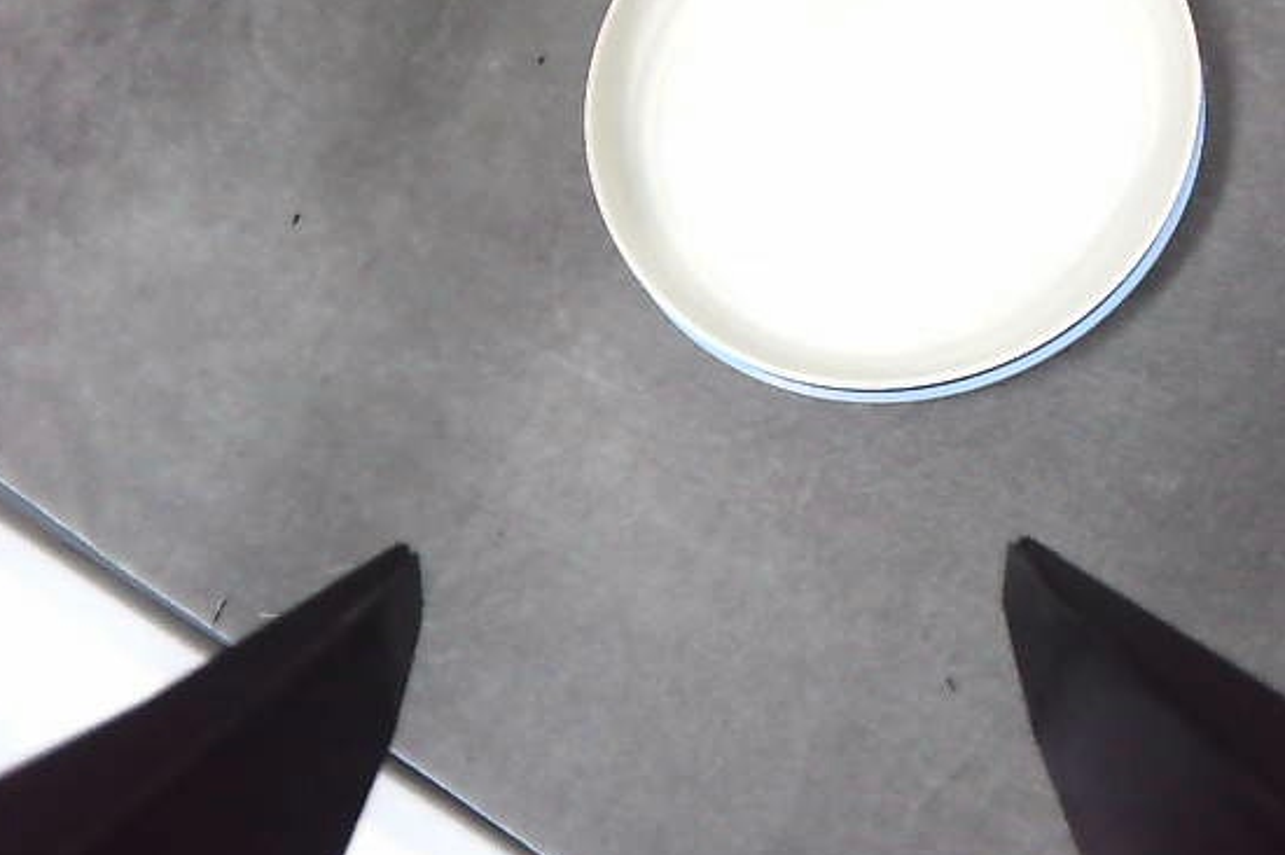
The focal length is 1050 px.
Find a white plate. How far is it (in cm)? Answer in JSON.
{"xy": [893, 94], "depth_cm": 38.6}
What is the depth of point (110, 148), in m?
0.480
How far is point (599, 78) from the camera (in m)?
0.399
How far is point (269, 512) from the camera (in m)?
0.404
